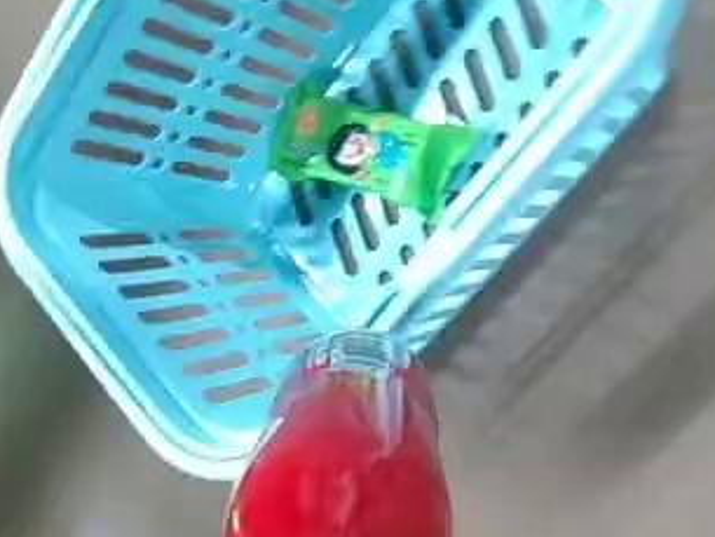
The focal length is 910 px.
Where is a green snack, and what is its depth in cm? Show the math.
Position in the image: (399, 158)
Opposite edges: (360, 189), (382, 113)
Apparent span = sqrt((382 - 360)^2 + (189 - 113)^2) = 79 px
Physical span: about 4.5 cm
Distance from the camera = focal length * physical span / apparent span = 910 * 4.5 / 79 = 51.8 cm
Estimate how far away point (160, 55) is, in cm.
47.3
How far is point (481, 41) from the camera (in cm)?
51.8
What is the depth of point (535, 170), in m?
0.333
